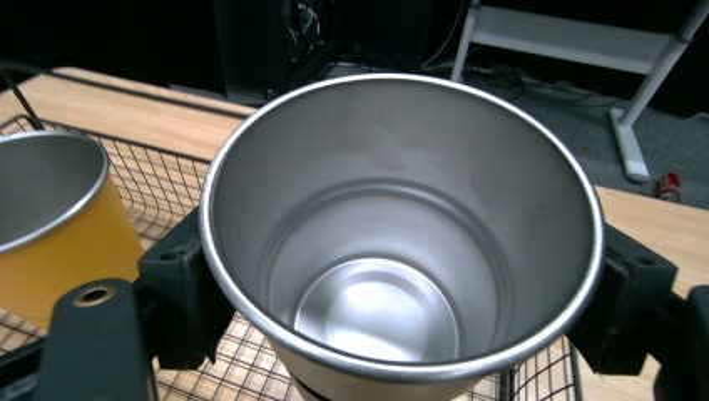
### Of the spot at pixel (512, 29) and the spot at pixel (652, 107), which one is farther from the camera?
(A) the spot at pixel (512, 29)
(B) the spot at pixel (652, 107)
B

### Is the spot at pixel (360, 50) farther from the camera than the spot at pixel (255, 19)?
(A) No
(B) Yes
B

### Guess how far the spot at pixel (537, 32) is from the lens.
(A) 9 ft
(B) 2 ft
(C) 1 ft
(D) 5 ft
D

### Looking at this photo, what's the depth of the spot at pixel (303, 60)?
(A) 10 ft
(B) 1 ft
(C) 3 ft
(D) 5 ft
D

